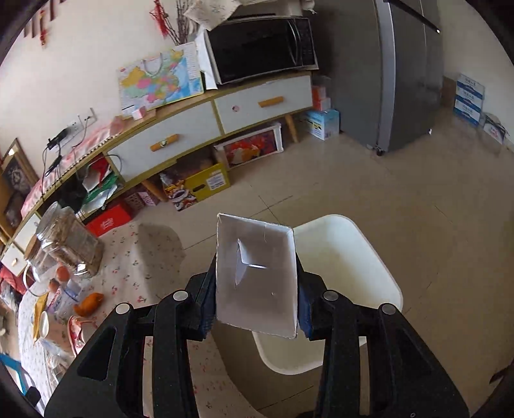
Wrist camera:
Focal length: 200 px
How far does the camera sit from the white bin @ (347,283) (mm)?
392

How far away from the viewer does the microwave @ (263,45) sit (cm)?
57.2

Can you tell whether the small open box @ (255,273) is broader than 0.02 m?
yes

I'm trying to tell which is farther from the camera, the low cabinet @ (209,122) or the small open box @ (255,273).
low cabinet

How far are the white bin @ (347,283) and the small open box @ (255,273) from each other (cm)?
38.7

